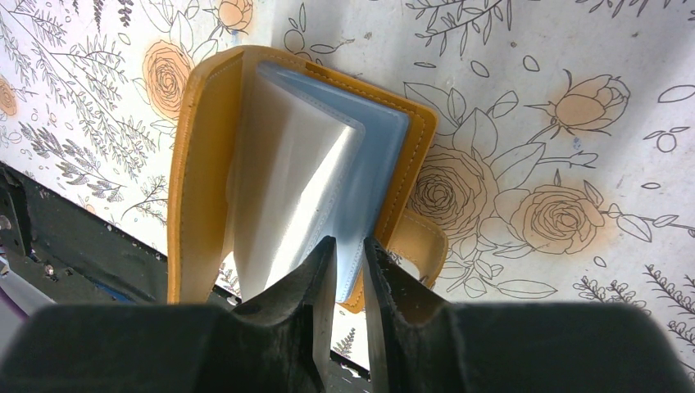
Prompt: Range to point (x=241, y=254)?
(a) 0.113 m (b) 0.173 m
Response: (b)

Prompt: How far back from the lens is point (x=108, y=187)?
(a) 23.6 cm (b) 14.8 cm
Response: (a)

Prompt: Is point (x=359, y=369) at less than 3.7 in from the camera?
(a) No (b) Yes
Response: (a)

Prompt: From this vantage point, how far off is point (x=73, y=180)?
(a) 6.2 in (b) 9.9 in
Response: (b)

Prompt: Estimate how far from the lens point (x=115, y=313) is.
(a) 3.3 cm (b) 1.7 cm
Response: (a)

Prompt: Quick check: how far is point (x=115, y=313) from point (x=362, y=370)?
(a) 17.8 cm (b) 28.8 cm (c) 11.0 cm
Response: (a)

